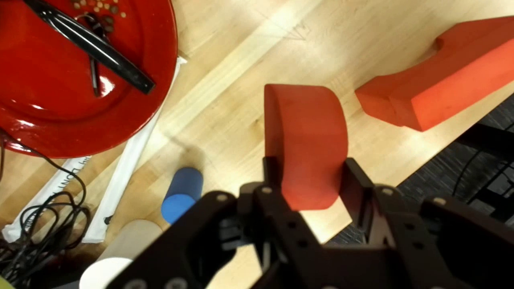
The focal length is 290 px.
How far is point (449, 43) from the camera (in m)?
0.330
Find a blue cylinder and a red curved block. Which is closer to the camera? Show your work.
Blue cylinder: at (182, 194), depth: about 30.9 cm
Red curved block: at (313, 129), depth: about 16.0 cm
Comparison: 16.0 < 30.9
Closer to the camera: red curved block
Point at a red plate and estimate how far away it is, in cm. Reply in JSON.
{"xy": [40, 88], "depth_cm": 33.1}
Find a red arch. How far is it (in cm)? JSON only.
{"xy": [441, 76], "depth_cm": 27.0}
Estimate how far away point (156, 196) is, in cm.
38.9
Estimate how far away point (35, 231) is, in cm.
37.7
